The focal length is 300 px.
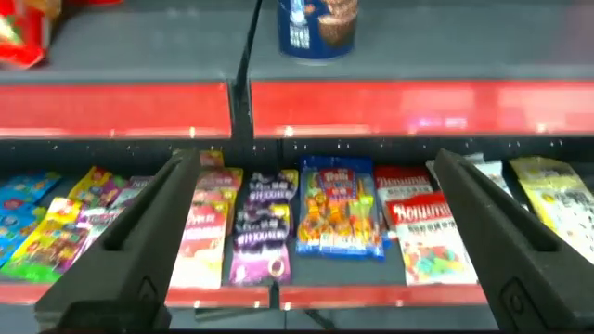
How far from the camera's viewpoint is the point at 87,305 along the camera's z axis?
2.53 inches

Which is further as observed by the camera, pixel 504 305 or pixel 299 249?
pixel 299 249

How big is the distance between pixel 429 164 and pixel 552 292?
666 mm

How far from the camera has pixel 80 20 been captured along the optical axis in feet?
1.044

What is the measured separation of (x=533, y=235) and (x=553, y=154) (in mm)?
822

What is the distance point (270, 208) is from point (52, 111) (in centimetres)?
42.5

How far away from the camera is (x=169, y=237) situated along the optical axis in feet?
0.314

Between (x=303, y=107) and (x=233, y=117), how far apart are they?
2.20 inches

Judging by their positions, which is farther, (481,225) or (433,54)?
(433,54)

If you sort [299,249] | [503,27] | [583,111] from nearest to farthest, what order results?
[583,111] < [503,27] < [299,249]

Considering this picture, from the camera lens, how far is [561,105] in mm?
227

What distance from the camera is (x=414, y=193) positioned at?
0.627 meters

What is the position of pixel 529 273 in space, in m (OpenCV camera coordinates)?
(0.058, 0.025, 0.074)

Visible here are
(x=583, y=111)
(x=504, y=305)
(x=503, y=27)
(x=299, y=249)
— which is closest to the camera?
(x=504, y=305)

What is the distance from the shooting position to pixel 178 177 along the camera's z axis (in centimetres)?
10.6

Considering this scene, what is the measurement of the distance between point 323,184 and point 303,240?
0.131 meters

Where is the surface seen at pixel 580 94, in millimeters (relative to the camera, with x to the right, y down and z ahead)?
(212, -59, 224)

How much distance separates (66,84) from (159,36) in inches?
3.57

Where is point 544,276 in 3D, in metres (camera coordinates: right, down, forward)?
(0.058, 0.024, 0.070)

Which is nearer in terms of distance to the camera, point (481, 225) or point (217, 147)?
point (481, 225)

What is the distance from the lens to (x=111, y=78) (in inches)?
9.20

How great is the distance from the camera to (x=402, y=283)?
0.533m

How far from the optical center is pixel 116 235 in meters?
0.083
